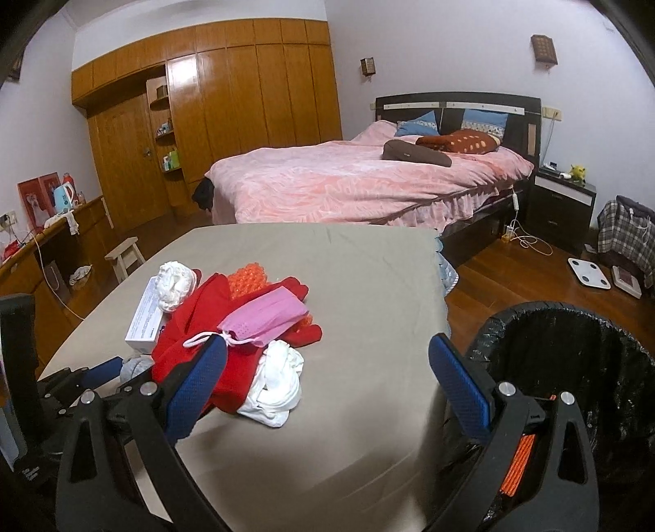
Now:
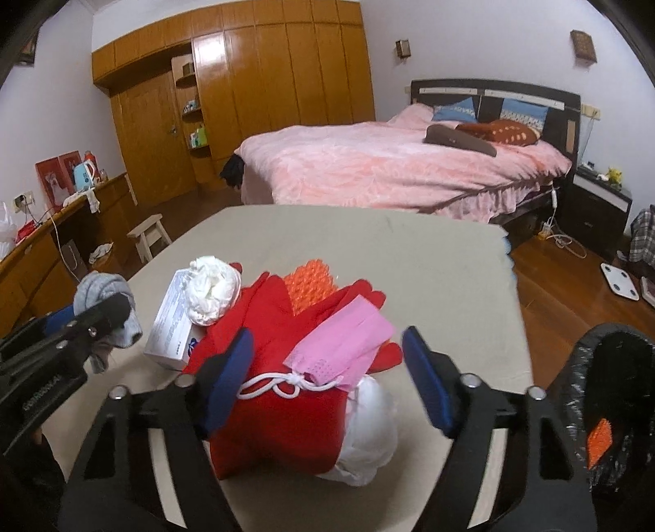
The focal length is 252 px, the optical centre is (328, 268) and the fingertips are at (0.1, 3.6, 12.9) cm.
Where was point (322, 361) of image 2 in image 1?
[241, 323]
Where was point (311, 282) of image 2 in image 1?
[248, 279]
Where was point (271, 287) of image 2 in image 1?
[217, 282]
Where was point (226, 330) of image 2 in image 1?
[184, 312]
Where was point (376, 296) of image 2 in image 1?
[300, 288]
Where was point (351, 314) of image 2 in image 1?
[271, 297]
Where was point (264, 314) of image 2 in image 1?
[210, 300]
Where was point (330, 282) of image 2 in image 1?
[264, 280]
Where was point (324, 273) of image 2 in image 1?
[259, 272]
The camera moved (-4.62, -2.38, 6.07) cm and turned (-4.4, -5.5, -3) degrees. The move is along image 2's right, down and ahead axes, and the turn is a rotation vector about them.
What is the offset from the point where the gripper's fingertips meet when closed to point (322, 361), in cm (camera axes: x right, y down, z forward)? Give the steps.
Match in image 1: (241, 323)
Lens distortion: small
Without the rotation = (241, 323) rotated by (4.4, 5.5, 3) degrees = (266, 298)
Parallax in y = 298 - 361 = -63 px
Pixels from centre = 298 - 268 = 30 px
Depth = (focal length * move down - pixels from centre * move ahead) / parallax = (252 * (-2.38) - 30 * 6.07) / (-63) = (-599.76 - 182.1) / (-63) = -781.86 / (-63) = 12.4 cm
Right of the camera ~ -0.3 cm
Down from the camera ~ 4.8 cm
From the fingertips = (right, down, depth) - fingertips = (-0.3, 4.8, 12.4) - (0.1, 3.6, 12.9) = (-0.4, 1.2, -0.5) cm
Between the fingers? yes
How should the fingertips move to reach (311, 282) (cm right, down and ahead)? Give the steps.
Match in image 1: (248, 279)
Lens distortion: too large to triangulate
Depth by eye ~ 20.7 cm
Right of the camera = (x - centre x) * depth / focal length = (311 - 328) * 20.7 / 252 = -1.4 cm
Down from the camera = (y - centre y) * depth / focal length = (282 - 268) * 20.7 / 252 = 1.2 cm
From the fingertips = (right, down, depth) - fingertips = (-1.4, 1.2, 20.7) - (0.1, 3.6, 12.9) = (-1.5, -2.4, 7.8) cm
Between the fingers? no
